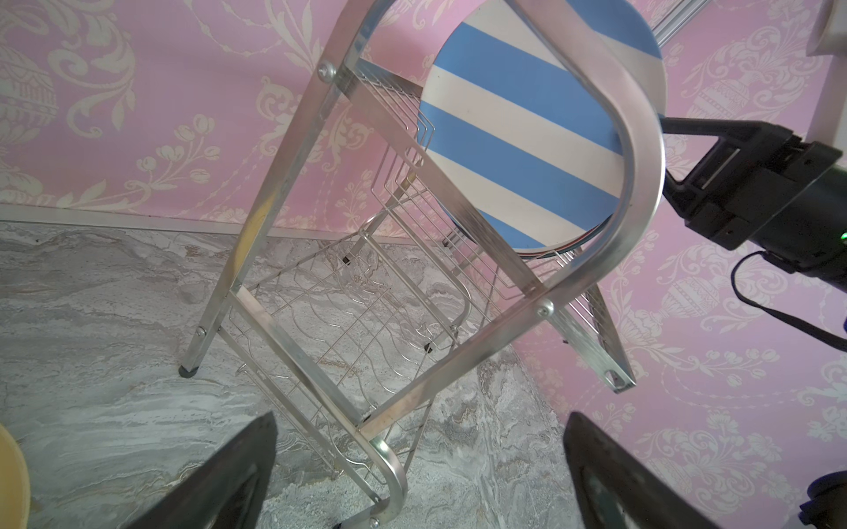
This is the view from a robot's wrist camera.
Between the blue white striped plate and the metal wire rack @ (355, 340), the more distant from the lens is the metal wire rack.
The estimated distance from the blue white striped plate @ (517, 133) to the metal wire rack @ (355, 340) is 36.8 centimetres.
